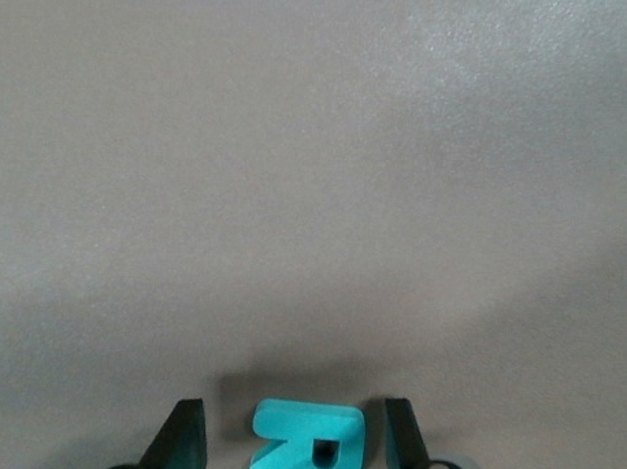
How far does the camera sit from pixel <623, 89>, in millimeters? approximately 156 millimeters
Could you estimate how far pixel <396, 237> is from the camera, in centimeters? approximately 16.4 centimeters
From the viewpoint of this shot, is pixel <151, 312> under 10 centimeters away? nope
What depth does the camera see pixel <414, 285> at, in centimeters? approximately 16.4 centimeters
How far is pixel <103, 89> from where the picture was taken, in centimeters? approximately 16.5 centimeters
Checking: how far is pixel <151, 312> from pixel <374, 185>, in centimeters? approximately 8.1 centimeters
